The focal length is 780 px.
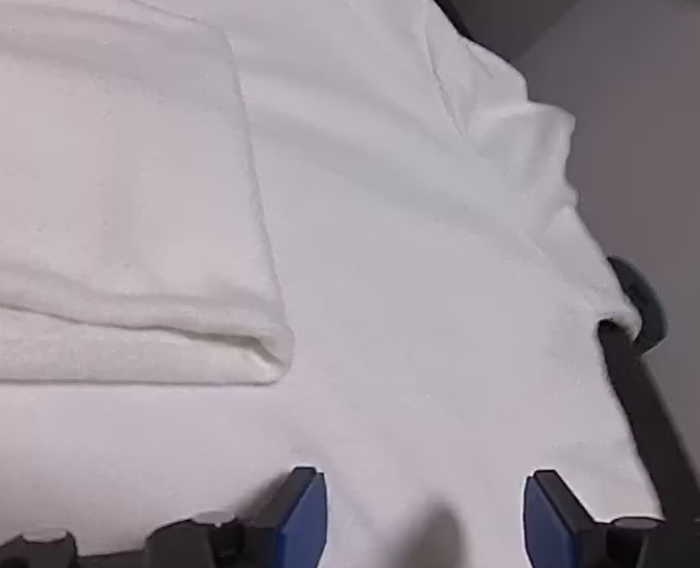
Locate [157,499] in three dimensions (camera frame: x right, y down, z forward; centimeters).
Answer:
(-3.9, 4.2, 14.7)

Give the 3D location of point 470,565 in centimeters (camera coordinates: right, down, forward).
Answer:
(2.9, 7.0, 18.2)

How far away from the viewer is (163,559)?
0.305 feet

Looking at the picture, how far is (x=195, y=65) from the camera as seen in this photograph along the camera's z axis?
21.1 centimetres

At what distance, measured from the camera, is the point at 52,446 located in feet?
0.460

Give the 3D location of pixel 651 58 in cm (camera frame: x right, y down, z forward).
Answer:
(45.8, -35.2, 110.0)

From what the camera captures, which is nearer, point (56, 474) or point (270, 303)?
point (56, 474)

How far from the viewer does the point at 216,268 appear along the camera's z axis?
17.9 centimetres

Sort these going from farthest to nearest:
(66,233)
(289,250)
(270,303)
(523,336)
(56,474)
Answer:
(523,336) > (289,250) > (270,303) > (66,233) > (56,474)

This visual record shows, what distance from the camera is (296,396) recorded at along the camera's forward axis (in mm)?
184

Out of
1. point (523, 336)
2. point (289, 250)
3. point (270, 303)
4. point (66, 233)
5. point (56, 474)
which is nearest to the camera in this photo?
point (56, 474)

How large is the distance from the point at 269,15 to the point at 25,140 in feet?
0.454

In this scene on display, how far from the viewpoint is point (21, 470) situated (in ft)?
0.439

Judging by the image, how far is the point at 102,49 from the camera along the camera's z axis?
0.638 ft

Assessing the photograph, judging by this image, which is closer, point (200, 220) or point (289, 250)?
point (200, 220)

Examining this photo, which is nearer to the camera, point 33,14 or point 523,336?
point 33,14

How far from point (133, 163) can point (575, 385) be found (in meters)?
0.157

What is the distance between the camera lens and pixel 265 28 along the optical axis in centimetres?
27.1

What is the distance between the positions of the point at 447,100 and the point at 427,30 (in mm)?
36

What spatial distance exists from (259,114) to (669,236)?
37.72 inches

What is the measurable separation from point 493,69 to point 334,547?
252 mm

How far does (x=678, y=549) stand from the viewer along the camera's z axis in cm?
9.1

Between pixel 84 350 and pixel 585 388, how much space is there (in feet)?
0.551
